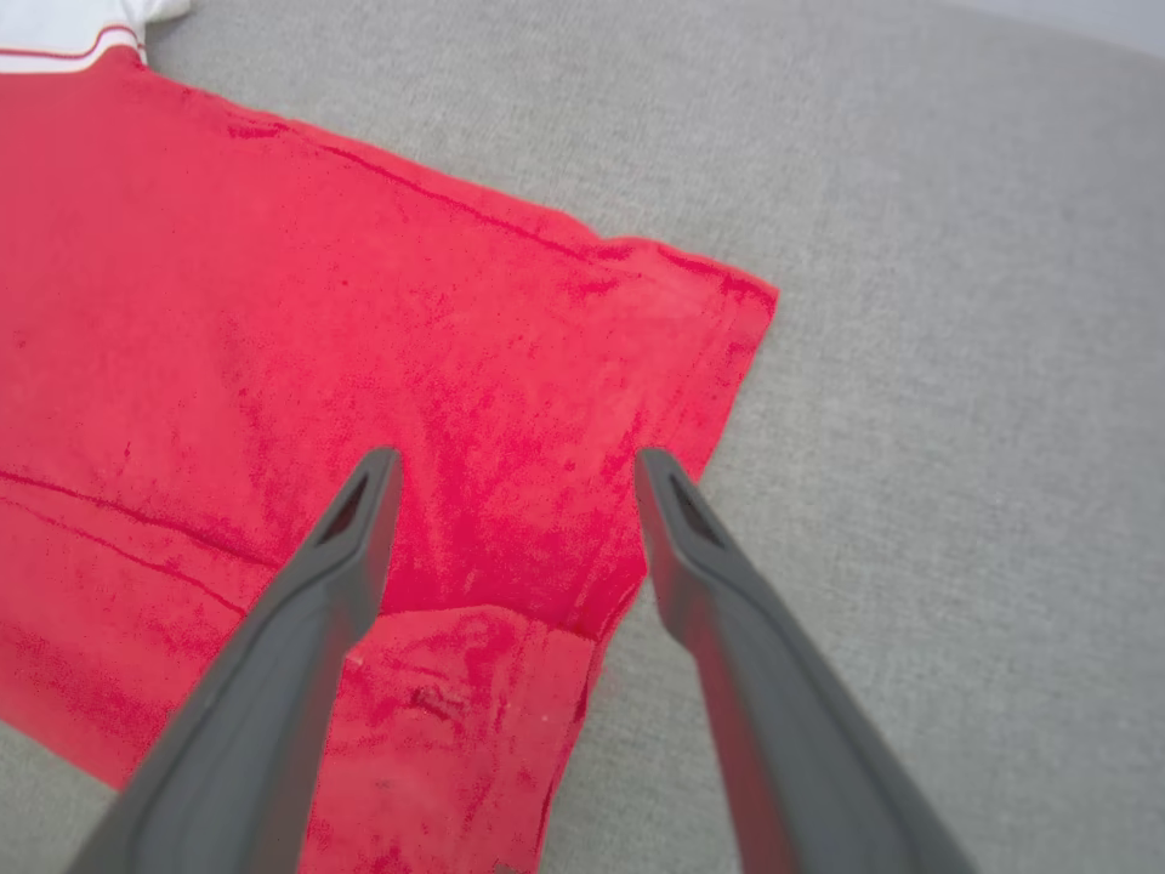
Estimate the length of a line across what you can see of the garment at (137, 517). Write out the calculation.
Actual size: about 24.3 cm
Edges: (39, 739), (310, 127)
Size in pixels = sqrt((310 - 39)^2 + (739 - 127)^2) = 669 px
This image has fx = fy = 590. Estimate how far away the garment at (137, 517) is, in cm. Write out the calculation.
Depth = focal length * actual size / size in pixels = 590 * 24.3 / 669 = 21.4 cm
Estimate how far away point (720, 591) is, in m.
0.076
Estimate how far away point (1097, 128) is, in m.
0.244
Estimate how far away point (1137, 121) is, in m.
0.247
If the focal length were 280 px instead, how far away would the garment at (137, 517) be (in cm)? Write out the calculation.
Depth = focal length * actual size / size in pixels = 280 * 24.3 / 669 = 10.2 cm
